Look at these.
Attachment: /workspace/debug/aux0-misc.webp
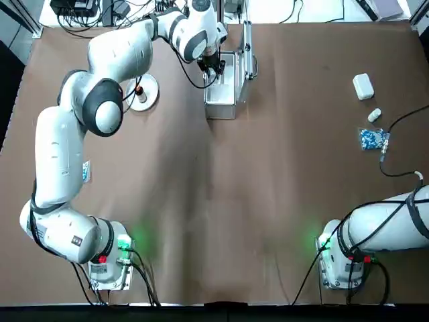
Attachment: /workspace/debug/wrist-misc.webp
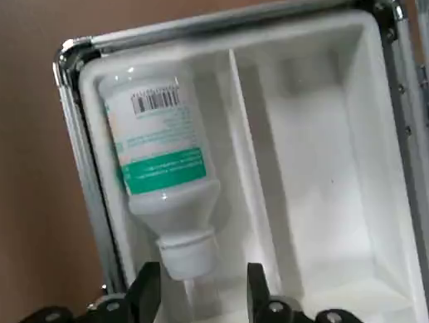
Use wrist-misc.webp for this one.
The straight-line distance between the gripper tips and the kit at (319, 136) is 10.1cm.
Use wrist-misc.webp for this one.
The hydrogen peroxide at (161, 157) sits 6.2cm from the gripper's fingertips.
